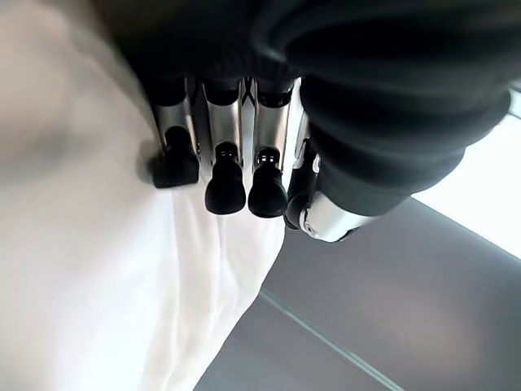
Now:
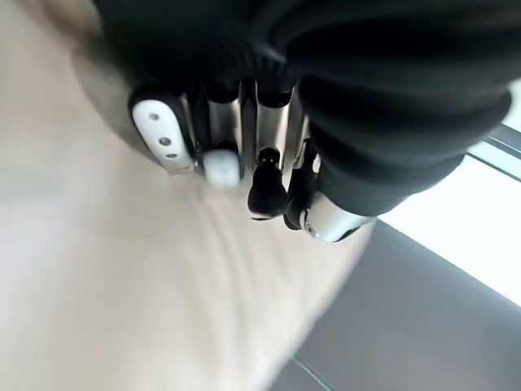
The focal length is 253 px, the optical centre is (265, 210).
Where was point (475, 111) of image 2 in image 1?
on the gripper
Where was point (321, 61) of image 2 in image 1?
on the gripper
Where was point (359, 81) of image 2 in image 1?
on the gripper
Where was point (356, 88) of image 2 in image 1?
on the gripper
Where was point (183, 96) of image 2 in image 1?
on the gripper
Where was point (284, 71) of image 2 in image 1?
on the gripper
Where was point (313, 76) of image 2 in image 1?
on the gripper
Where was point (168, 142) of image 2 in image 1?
moved
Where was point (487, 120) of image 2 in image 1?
on the gripper
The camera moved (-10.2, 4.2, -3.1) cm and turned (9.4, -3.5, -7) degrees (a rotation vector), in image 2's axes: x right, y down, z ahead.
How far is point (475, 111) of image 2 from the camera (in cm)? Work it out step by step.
Same point in image 1: it moves with the camera, so can't triangulate
Depth ~ 5.6 cm
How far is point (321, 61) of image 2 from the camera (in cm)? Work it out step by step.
Same point in image 1: it moves with the camera, so can't triangulate
Depth ~ 5.4 cm
